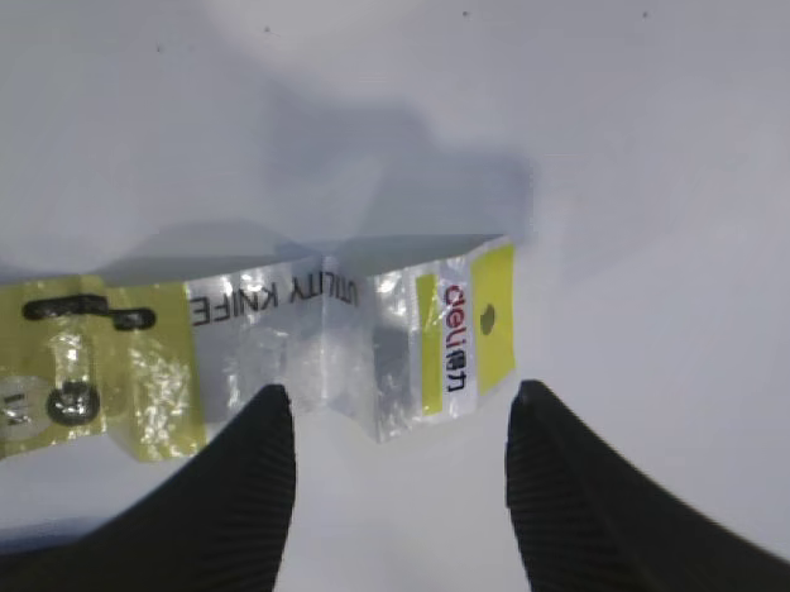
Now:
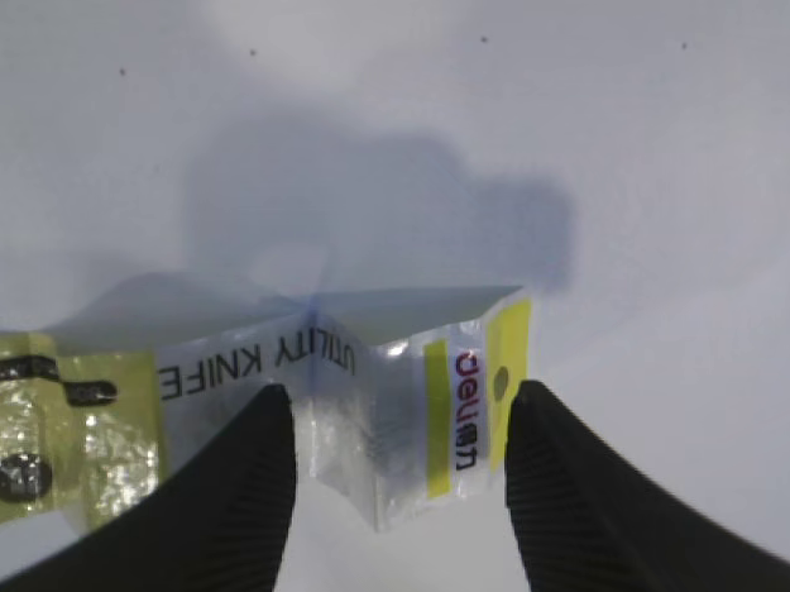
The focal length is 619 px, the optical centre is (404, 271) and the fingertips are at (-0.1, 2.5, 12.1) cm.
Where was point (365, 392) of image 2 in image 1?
[367, 323]
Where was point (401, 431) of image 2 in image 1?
[398, 360]
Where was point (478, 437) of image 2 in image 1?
[466, 362]
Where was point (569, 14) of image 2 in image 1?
out of view
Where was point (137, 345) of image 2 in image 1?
[172, 278]
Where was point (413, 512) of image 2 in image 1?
[410, 427]
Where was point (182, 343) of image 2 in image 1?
[210, 278]
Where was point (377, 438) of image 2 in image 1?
[377, 365]
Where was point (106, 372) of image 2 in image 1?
[147, 301]
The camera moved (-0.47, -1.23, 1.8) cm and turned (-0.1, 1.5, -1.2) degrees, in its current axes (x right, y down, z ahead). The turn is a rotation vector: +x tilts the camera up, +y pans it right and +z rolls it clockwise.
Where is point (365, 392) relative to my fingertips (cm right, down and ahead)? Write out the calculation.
Same point in image 1: (367, 323)
Lens distortion: small
Without the rotation = (367, 323) rotated by (0.1, -1.5, 1.2) degrees = (350, 321)
Disparity in y = 321 - 392 = -71 px
Pixels from centre = 321 - 271 = 50 px
Depth = (focal length × move down - pixels from centre × move ahead) / disparity = (619 × (-1.23) - 50 × 1.8) / (-71) = (-761.37 - 90) / (-71) = -851.37 / (-71) = 12.0 cm
Right of the camera = (x - centre x) × depth / focal length = (365 - 404) × 12.0 / 619 = -0.8 cm
Down from the camera = (y - centre y) × depth / focal length = (392 - 271) × 12.0 / 619 = 2.3 cm
From the fingertips = (right, down, depth) - fingertips = (-0.8, 2.3, 12.0) - (-0.1, 2.5, 12.1) = (-0.7, -0.2, -0.1) cm
Would closing now pinch that exact spot? yes
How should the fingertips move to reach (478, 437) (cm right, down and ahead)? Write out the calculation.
Same point in image 1: (466, 362)
Lens distortion: small
Without the rotation = (466, 362) rotated by (0.1, -1.5, 1.2) degrees = (448, 362)
Disparity in y = 362 - 437 = -75 px
Pixels from centre = 362 - 271 = 91 px
Depth = (focal length × move down - pixels from centre × move ahead) / disparity = (619 × (-1.23) - 91 × 1.8) / (-75) = (-761.37 - 163.8) / (-75) = -925.17 / (-75) = 12.3 cm
Right of the camera = (x - centre x) × depth / focal length = (478 - 404) × 12.3 / 619 = 1.5 cm
Down from the camera = (y - centre y) × depth / focal length = (437 - 271) × 12.3 / 619 = 3.3 cm
From the fingertips = (right, down, depth) - fingertips = (1.5, 3.3, 12.3) - (-0.1, 2.5, 12.1) = (1.6, 0.8, 0.2) cm
Would closing now pinch that exact spot? yes
